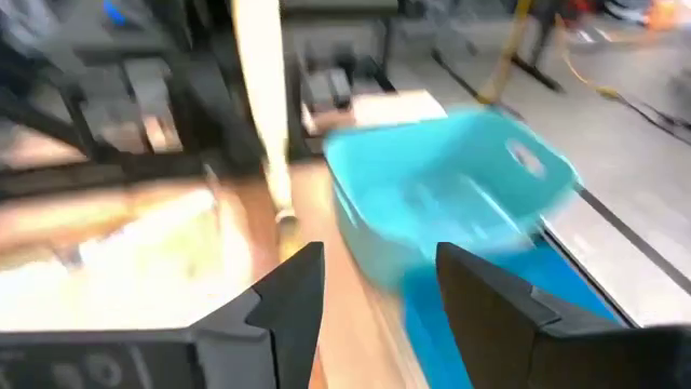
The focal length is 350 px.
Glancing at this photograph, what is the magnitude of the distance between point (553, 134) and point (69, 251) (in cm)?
257.3

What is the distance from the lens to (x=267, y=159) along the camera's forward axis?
181 mm

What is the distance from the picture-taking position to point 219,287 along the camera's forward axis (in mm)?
402

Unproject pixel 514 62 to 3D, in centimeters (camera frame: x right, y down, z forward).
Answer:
(146.9, -119.1, 313.9)

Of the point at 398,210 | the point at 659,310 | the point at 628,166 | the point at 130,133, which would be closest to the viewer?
the point at 398,210

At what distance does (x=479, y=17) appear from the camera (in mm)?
3335

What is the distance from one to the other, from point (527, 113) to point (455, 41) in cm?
127.4

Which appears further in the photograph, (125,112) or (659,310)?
(659,310)

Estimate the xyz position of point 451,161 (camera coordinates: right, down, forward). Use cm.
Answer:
(15.5, -5.0, 54.2)

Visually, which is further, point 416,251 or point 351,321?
point 351,321

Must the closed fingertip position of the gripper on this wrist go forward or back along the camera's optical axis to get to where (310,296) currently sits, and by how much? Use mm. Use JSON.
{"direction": "back", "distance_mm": 27}

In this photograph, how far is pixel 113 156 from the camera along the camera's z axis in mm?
475

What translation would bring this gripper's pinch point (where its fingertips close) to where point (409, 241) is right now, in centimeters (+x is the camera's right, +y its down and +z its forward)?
(4.2, 2.5, 21.2)

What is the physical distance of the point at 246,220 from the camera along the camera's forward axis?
0.478m

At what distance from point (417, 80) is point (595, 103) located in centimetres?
137.5

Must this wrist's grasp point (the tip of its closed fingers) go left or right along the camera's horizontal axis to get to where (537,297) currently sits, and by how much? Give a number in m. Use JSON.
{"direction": "right", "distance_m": 0.026}

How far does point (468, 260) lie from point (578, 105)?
3112 millimetres

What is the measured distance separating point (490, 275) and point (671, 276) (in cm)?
203.0

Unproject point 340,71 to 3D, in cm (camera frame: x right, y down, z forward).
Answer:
(-0.9, -9.4, 26.8)

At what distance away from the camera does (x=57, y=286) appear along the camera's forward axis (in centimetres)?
38.7

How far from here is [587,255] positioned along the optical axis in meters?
1.583

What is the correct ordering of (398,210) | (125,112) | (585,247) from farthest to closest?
(585,247) > (398,210) > (125,112)

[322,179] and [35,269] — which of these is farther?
[322,179]

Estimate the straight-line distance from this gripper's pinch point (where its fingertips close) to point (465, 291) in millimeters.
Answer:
31

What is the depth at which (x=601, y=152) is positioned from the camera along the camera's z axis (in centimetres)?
219.0

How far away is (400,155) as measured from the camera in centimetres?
49.9

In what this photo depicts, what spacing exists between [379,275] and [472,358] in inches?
12.54
